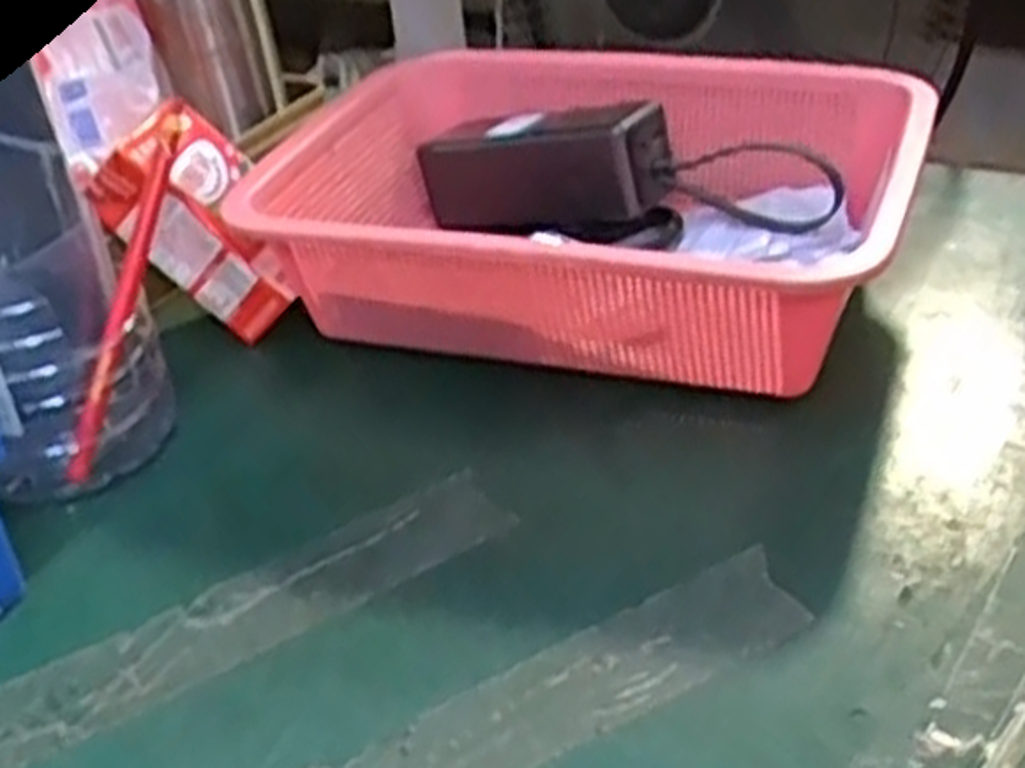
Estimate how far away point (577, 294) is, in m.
0.568
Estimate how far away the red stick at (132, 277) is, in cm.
52.6
